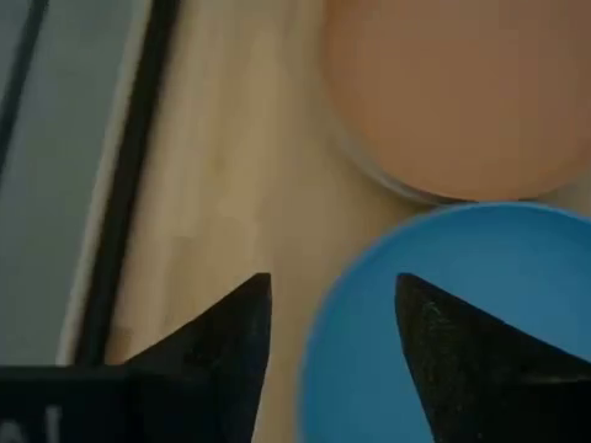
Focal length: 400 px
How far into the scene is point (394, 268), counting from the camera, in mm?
I'd estimate 218 mm.
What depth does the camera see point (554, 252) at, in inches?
Roughly 8.2 in.
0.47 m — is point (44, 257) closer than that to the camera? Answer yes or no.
Yes.
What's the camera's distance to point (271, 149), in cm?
Roughly 32.5 cm from the viewpoint.
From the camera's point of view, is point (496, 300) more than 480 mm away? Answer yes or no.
No.
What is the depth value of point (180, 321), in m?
The camera is 0.309 m from point (180, 321).
